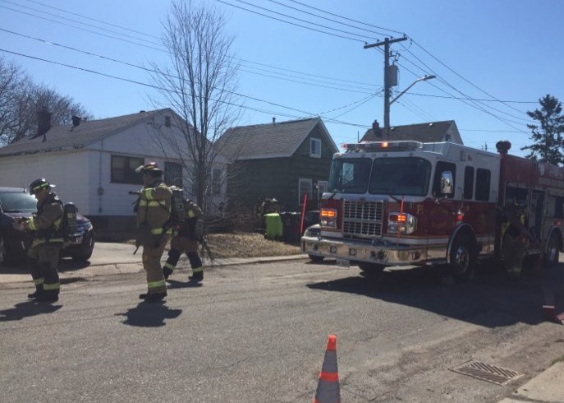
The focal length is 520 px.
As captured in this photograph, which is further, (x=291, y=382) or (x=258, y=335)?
(x=258, y=335)

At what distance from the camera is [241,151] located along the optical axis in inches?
1166

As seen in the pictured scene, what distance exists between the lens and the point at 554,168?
13625mm

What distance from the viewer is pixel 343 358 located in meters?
5.19

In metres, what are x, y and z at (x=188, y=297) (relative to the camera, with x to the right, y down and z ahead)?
(-1.42, 1.45, 7.88)

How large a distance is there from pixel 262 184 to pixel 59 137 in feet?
35.8

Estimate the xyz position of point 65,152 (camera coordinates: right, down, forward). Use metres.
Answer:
(-8.67, -1.95, 20.84)

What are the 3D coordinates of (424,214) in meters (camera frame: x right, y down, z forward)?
(2.45, 0.22, 8.93)

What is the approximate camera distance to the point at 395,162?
9500 millimetres

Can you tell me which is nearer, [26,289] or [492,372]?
[492,372]

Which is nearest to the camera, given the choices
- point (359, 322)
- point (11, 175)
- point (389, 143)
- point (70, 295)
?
point (359, 322)

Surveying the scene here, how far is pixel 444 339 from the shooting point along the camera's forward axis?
20.2ft

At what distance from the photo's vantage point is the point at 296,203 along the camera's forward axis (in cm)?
2845

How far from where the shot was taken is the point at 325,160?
1227 inches

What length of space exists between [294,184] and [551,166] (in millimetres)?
16522

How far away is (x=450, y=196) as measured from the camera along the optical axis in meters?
9.41

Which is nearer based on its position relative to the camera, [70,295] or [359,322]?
[359,322]

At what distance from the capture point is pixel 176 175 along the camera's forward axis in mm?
22047

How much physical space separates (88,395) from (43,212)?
399 cm

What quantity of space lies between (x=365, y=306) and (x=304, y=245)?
2611mm

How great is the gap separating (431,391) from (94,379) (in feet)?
9.31

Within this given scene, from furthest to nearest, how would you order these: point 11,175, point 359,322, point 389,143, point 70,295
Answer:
point 11,175 > point 389,143 > point 70,295 > point 359,322

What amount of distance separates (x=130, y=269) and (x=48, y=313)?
4.62 m
